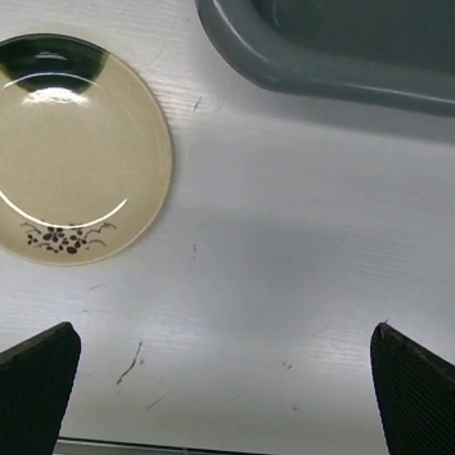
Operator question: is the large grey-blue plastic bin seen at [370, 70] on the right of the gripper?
yes

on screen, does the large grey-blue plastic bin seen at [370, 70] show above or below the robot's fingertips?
above

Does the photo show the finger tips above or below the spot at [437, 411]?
above

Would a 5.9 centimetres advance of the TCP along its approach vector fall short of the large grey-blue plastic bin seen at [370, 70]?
yes

